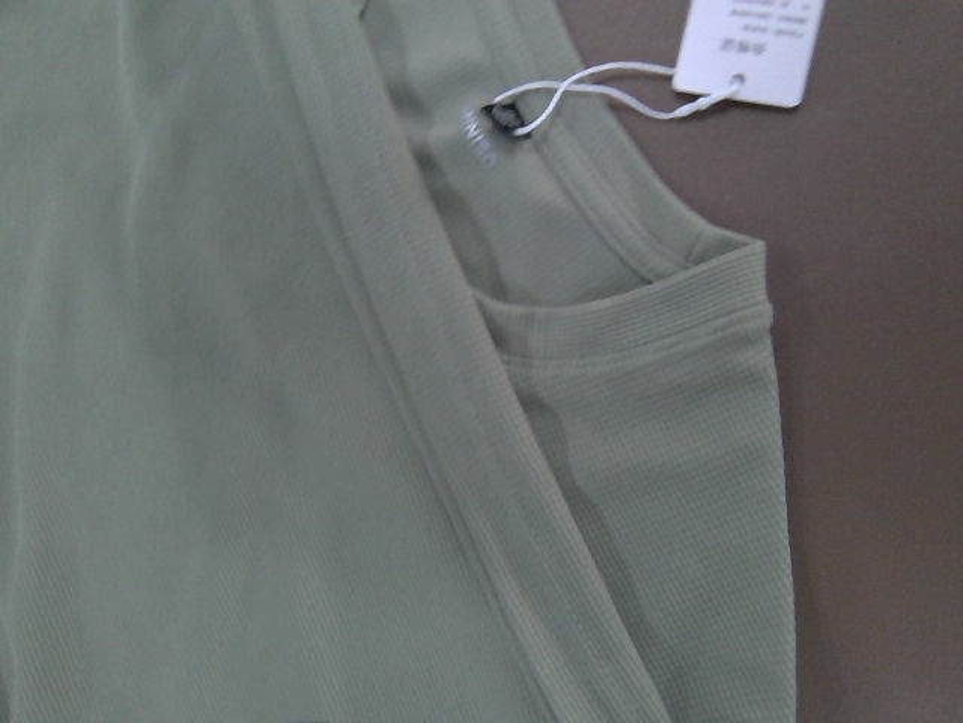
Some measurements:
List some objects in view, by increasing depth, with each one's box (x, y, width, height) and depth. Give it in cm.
1. white paper tag: [673, 0, 152, 107]; 22.4 cm
2. green tank top: [0, 0, 794, 723]; 25.6 cm

